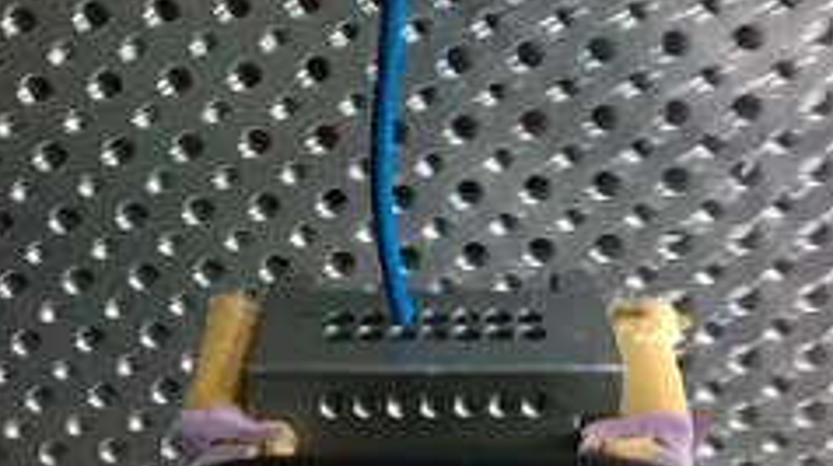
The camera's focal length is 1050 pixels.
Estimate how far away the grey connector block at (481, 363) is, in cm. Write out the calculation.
Real size ≈ 3.5 cm
Endpoints: (249, 367), (620, 362)
Size in the image = √((620 - 249)² + (367 - 362)²) = 371 px
Depth = focal length × real size / size in the image = 1050 × 3.5 / 371 = 9.9 cm
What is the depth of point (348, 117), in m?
0.293
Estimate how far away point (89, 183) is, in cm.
30.5
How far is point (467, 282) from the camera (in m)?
0.311
